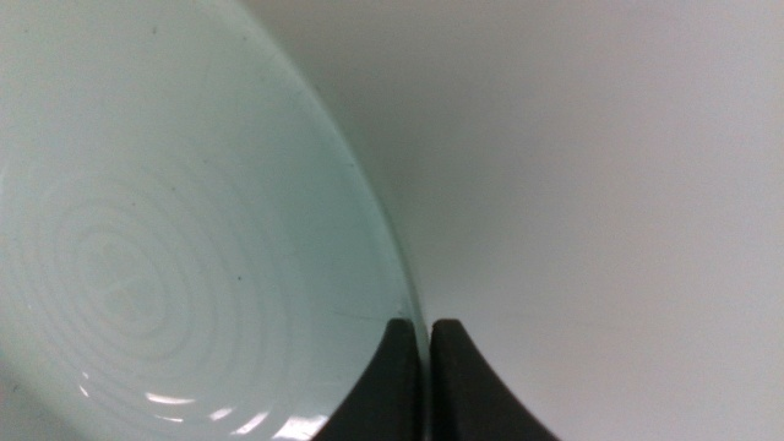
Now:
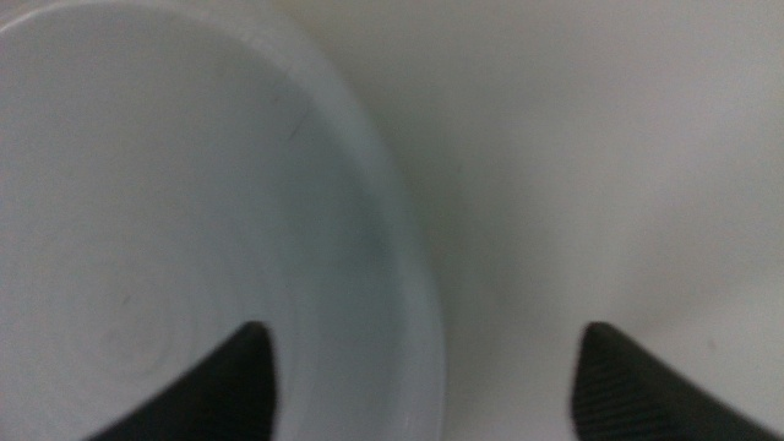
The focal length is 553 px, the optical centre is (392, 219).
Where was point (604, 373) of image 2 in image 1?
on the gripper
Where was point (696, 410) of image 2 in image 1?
on the gripper
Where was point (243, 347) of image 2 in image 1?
on the gripper
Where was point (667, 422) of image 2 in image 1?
on the gripper
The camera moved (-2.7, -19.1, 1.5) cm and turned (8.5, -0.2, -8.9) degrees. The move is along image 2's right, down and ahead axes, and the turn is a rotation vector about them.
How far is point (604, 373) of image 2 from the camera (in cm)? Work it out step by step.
Same point in image 1: it moves with the camera, so can't triangulate
Depth by eye ≈ 10.1 cm
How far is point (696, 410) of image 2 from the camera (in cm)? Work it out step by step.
Same point in image 1: it moves with the camera, so can't triangulate
Depth by eye ≈ 8.1 cm
